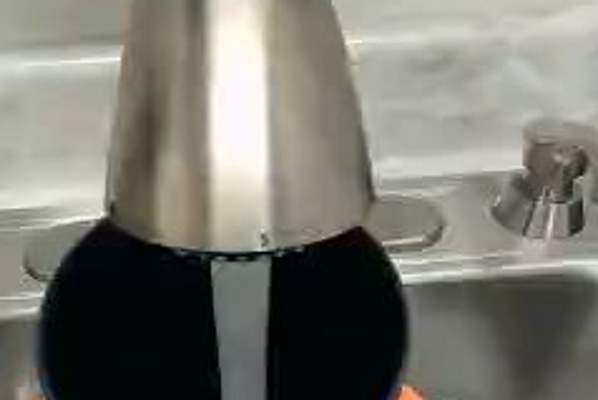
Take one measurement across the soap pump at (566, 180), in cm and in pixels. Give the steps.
True span ≈ 7.2 cm
Endpoints: (540, 239), (591, 127)
Apparent span = √((591 - 540)² + (239 - 127)²) = 123 px
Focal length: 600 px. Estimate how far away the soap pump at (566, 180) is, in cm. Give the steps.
Depth = focal length × true span / apparent span = 600 × 7.2 / 123 = 35.1 cm
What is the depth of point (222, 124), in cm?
10.4
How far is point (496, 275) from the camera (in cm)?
35.6
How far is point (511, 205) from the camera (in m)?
0.385
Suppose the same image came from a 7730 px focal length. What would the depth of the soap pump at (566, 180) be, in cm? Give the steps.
Depth = focal length × true span / apparent span = 7730 × 7.2 / 123 = 452.5 cm
